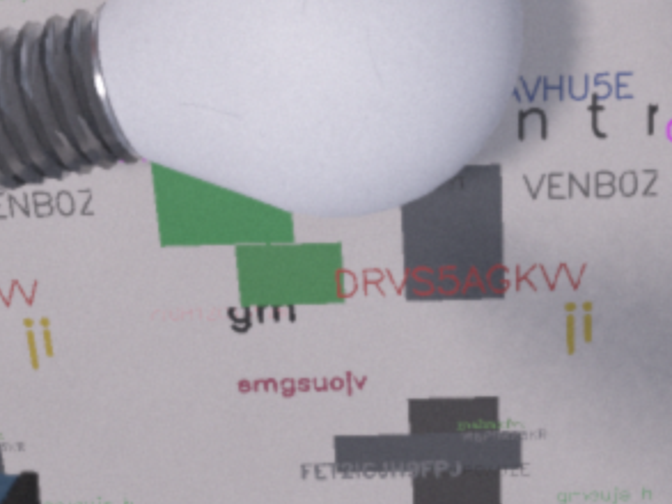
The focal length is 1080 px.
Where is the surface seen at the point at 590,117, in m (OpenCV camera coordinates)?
(0.047, -0.025, 0.196)

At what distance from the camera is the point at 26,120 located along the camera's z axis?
16.6cm

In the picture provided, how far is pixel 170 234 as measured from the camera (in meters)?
0.213

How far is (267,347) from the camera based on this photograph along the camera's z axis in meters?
0.219

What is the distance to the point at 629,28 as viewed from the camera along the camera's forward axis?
7.47 inches

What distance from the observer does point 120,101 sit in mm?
160

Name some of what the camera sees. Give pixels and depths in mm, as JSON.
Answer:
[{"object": "book", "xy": [457, 298], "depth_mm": 211}, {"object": "bulb", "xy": [269, 44], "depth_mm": 141}]

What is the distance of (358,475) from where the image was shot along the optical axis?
0.746ft

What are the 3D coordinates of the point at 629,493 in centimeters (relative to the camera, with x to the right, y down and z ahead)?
(6.0, 4.9, 22.3)

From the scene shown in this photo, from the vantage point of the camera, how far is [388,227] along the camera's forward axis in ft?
0.682

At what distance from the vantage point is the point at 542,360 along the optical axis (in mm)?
214
